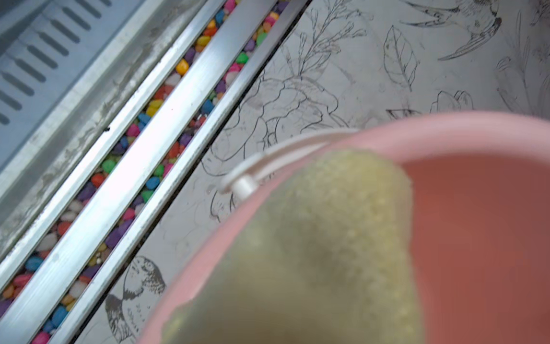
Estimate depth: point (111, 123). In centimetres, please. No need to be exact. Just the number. 24
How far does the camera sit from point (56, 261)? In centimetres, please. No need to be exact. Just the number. 22
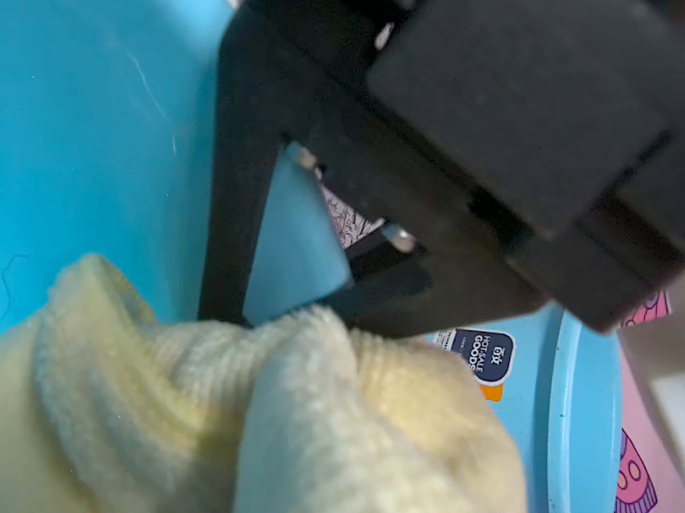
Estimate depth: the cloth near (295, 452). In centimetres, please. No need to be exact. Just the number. 6
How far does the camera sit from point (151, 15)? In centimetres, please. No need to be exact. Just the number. 9
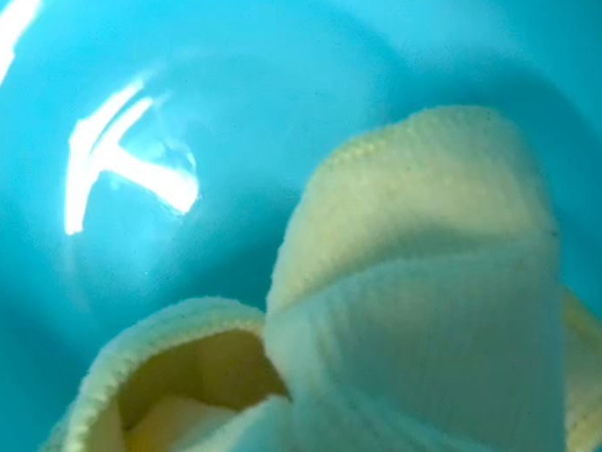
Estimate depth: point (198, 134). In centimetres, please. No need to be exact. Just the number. 13
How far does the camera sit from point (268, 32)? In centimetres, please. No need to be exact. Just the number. 13
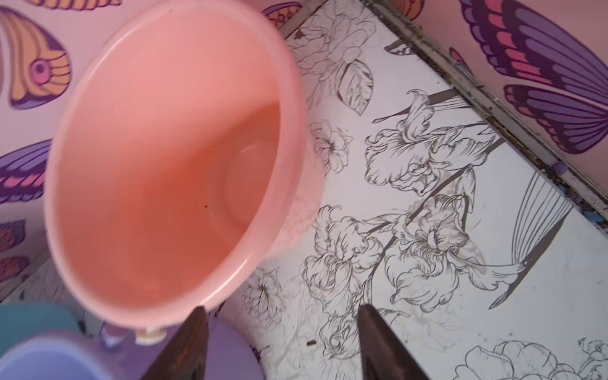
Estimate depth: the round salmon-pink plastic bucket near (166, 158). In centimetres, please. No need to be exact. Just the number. 29
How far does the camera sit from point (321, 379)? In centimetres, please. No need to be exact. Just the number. 31
